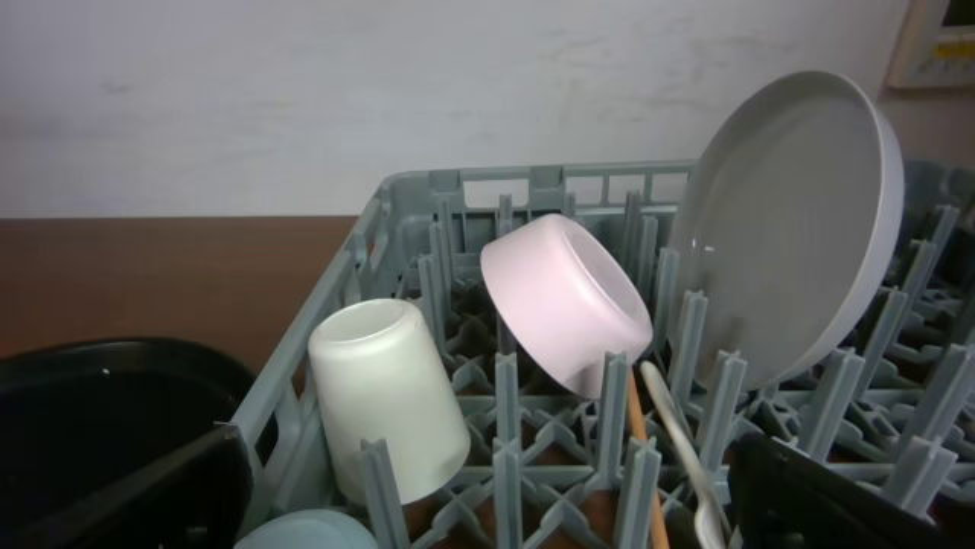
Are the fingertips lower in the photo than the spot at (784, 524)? no
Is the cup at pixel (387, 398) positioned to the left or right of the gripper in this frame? left
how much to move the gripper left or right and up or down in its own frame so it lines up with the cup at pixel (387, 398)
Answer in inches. left 1.7; down 2.9
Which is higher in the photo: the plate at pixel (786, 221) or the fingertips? the plate at pixel (786, 221)
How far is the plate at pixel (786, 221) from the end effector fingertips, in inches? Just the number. 10.5
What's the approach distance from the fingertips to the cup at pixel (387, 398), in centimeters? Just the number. 10.9
